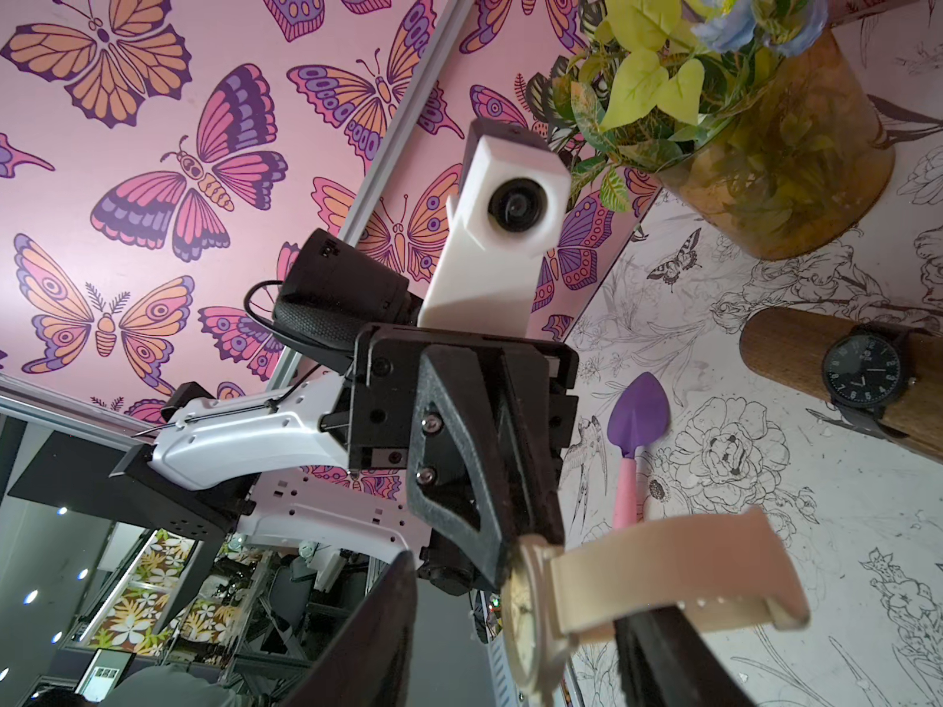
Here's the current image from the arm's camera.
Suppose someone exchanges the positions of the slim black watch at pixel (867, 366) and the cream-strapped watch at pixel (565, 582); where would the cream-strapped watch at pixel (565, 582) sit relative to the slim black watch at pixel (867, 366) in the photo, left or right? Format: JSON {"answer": "right"}
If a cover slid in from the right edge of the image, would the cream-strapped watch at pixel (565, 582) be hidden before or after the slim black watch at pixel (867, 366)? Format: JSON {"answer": "after"}
